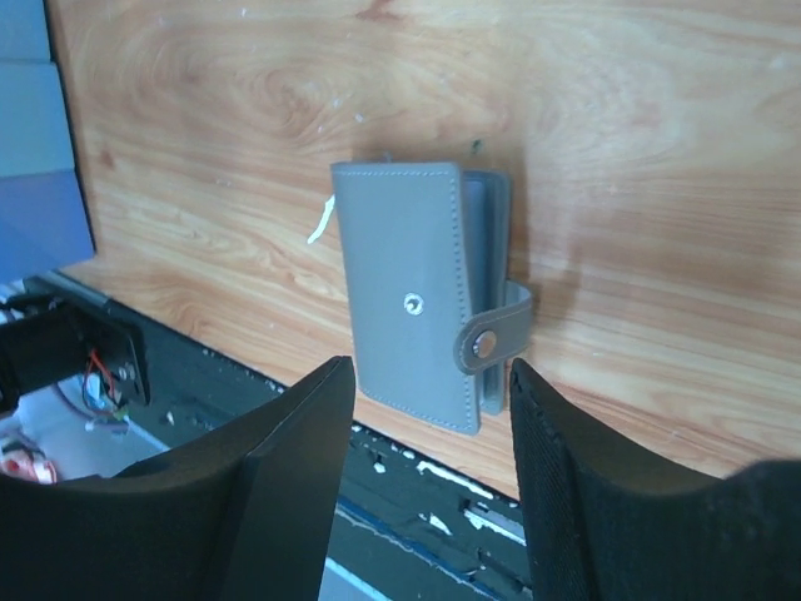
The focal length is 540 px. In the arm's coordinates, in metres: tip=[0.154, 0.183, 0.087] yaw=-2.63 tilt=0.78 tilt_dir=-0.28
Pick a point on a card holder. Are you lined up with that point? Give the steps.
Card holder: at (439, 307)
Where the gripper would land if it went straight down: (520, 310)
Gap right in the picture: about -0.029 m
Gap up in the picture: about -0.002 m
Picture right, in the arm's axes = (cos(yaw), sin(yaw)) = (cos(-2.63), sin(-2.63)) = (-0.872, -0.490)
Picture up, in the arm's axes = (-sin(yaw), cos(yaw)) = (0.490, -0.872)
Move = gap right * picture right + gap up * picture up = -0.029 * (-0.872, -0.490) + (-0.002) * (0.490, -0.872) = (0.024, 0.016) m
Target = tip + move = (0.154, 0.183) + (0.024, 0.016) = (0.178, 0.199) m
Distance to move = sqrt(0.024^2 + 0.016^2) = 0.029 m
Lined up (within 0.02 m)? 0.029 >= 0.02, so no
